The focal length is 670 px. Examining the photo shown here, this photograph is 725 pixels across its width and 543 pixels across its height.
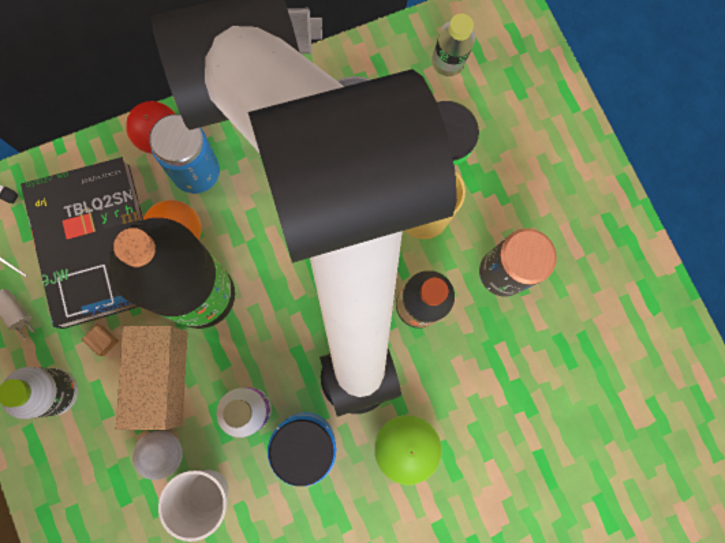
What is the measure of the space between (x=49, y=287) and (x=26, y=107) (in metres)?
0.656

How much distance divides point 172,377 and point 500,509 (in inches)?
17.06

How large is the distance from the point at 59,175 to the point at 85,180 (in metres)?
0.033

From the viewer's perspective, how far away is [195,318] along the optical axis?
0.760 meters

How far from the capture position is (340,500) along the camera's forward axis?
0.838 m

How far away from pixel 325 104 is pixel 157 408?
572 millimetres

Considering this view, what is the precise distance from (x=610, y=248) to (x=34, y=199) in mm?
753

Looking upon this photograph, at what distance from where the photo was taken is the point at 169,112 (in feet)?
2.812

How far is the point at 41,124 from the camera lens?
1404 mm

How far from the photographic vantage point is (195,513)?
31.82 inches

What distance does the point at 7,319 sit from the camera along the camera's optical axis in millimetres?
826

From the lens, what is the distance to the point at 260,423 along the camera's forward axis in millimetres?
766

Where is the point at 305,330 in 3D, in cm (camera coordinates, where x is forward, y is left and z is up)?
(87.0, 7.4, -7.6)

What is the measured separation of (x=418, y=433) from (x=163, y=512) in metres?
0.294

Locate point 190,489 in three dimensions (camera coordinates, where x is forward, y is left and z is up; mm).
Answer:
(827, 209, -264)

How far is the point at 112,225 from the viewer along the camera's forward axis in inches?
33.41

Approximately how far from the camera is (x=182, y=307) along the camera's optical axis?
67.0 cm

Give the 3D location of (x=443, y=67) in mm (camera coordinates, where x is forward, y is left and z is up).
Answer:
(918, -111, 281)
